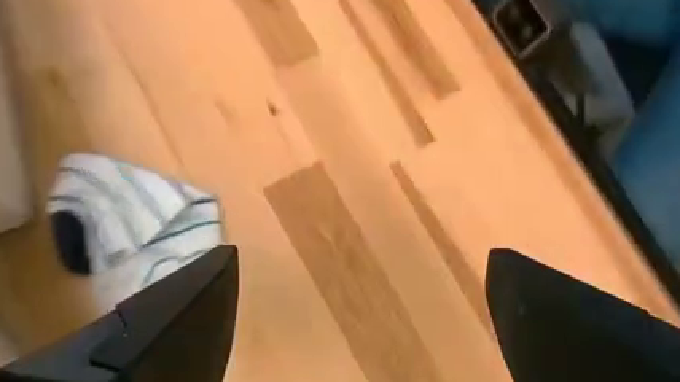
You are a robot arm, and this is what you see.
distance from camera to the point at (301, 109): 15.0 in.
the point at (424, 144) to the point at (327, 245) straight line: 4.3 in.
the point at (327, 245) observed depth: 14.2 in.
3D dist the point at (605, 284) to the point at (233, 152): 11.7 in.
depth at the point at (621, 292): 15.8 in.
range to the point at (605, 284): 15.8 in.
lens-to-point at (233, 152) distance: 14.2 in.
